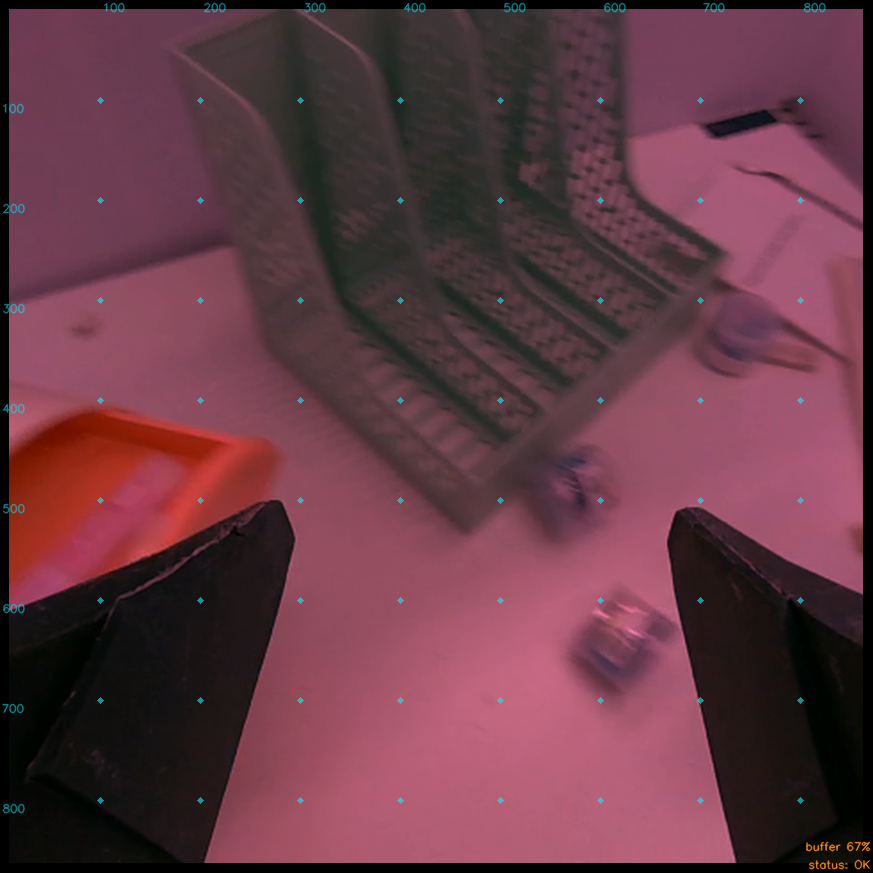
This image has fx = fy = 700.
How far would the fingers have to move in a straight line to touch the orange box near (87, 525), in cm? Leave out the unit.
26.3
